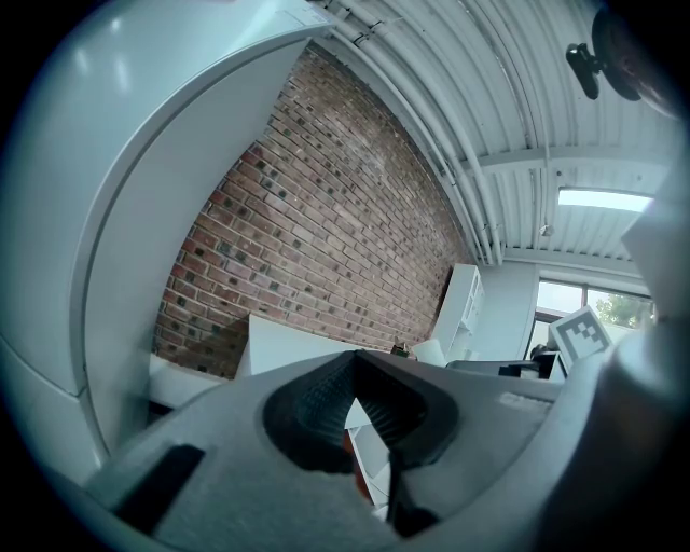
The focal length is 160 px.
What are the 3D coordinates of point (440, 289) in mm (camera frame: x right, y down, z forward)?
(1046, 187, 1745)

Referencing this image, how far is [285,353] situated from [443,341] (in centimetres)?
162.5

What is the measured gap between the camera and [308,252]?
82.9cm

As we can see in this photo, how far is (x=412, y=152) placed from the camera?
121.7cm

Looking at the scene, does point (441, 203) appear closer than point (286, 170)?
No

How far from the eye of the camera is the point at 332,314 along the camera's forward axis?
37.79 inches

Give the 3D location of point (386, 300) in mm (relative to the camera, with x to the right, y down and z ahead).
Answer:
(278, 206, 1220)

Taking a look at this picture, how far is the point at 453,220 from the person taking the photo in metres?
1.787

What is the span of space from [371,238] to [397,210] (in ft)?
1.141

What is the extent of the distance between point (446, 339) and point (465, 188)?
5.257 feet

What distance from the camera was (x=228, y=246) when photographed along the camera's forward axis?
607 millimetres

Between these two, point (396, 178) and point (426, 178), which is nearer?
point (396, 178)

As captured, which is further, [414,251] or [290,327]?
[414,251]

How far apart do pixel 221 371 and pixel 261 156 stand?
107.1cm

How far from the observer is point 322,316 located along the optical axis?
922 millimetres

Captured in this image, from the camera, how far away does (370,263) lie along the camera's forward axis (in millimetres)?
1080

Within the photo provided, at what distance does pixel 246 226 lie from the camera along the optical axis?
0.642 meters
